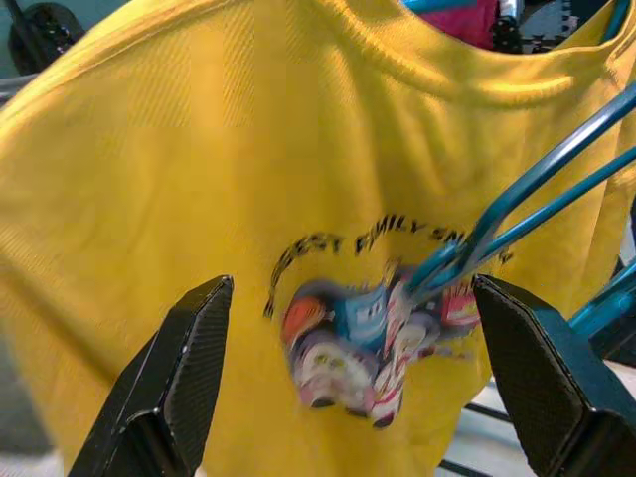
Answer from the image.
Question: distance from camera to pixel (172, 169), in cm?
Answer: 16.4 cm

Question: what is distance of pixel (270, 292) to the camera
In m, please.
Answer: 0.258 m

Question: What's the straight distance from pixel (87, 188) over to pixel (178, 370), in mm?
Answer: 98 mm

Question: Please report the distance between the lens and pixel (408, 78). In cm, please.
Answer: 18.6 cm

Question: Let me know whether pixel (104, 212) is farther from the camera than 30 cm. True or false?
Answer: false

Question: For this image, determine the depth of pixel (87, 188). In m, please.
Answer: 0.143 m

